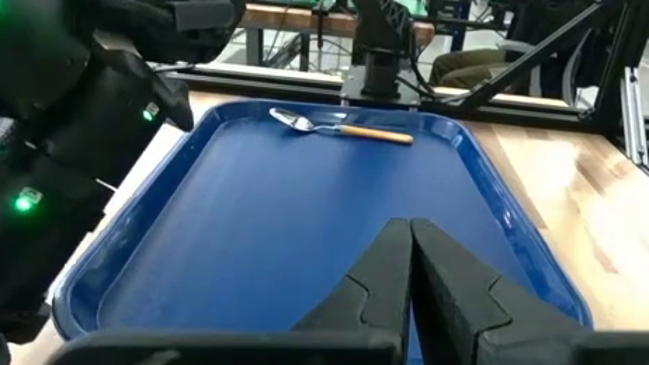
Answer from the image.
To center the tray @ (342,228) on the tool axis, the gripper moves 37 mm left and 141 mm down.
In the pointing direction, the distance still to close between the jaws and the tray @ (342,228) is 267 mm.
